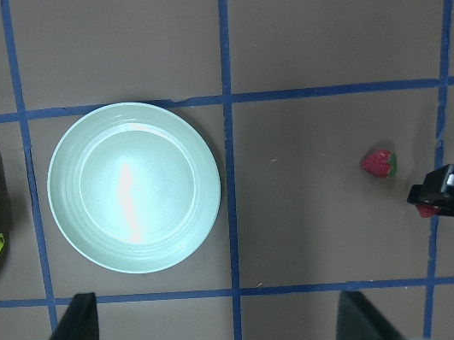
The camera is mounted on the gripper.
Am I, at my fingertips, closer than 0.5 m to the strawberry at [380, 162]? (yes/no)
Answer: Yes
